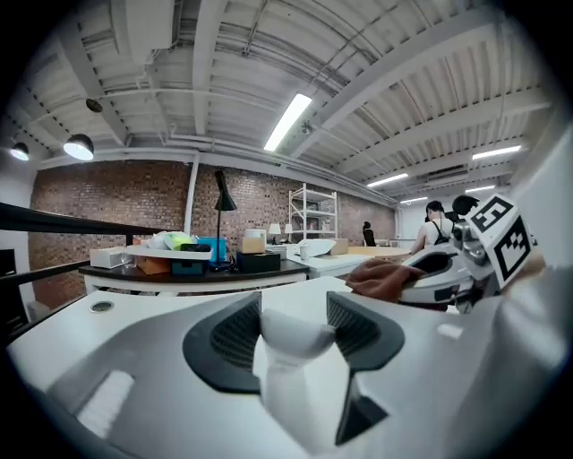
[request] Is the white remote control at pixel (x=295, y=334) set back farther from the camera than pixel (x=389, y=204)? Answer yes or no.
[reply] No.
[request] From the viewpoint of this shot, is pixel (x=358, y=190) under 6.1 m away? Answer yes or no.
[reply] Yes.
[request] Okay, pixel (x=248, y=168) versus pixel (x=326, y=116): which one's closer to the camera?
[reply] pixel (x=326, y=116)
[request] From the camera's point of view, which is nearer: pixel (x=372, y=239) or pixel (x=380, y=122)?
[reply] pixel (x=380, y=122)
[request] Depth estimate for pixel (x=360, y=165), please. [m] Leave out the unit.
[reply] 3.03
